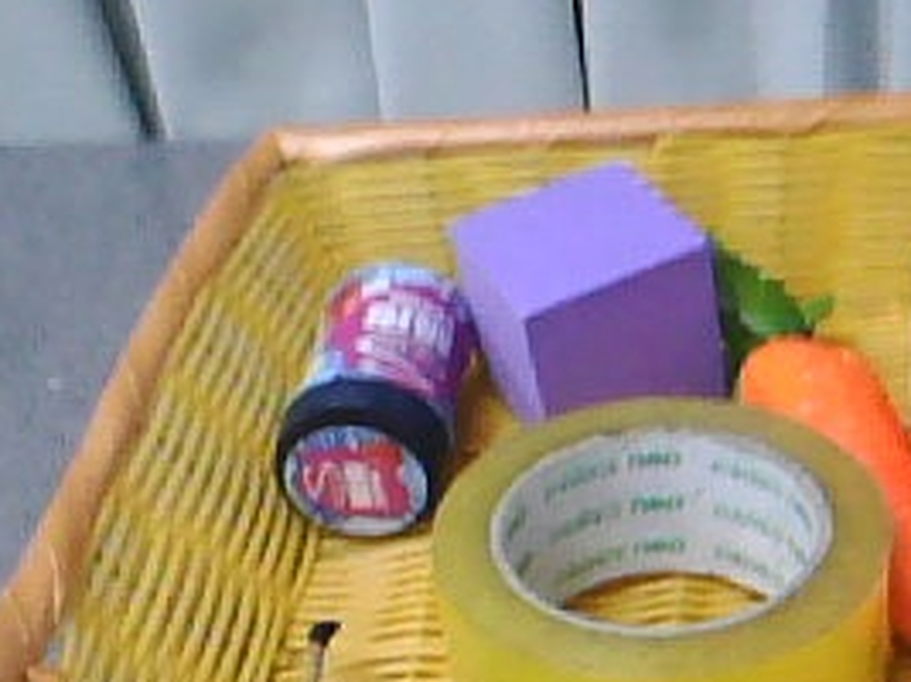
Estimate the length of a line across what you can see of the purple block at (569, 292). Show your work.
True span: about 7.1 cm
Endpoints: (472, 307), (712, 272)
Span in the image = sqrt((712 - 472)^2 + (307 - 272)^2) = 243 px
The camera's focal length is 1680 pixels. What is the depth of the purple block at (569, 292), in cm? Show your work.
Distance from the camera = focal length * true span / span in the image = 1680 * 7.1 / 243 = 49.1 cm
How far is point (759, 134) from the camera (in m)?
0.540
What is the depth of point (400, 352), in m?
0.477
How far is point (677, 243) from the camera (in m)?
0.479
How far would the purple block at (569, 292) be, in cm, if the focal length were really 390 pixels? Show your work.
Distance from the camera = focal length * true span / span in the image = 390 * 7.1 / 243 = 11.4 cm
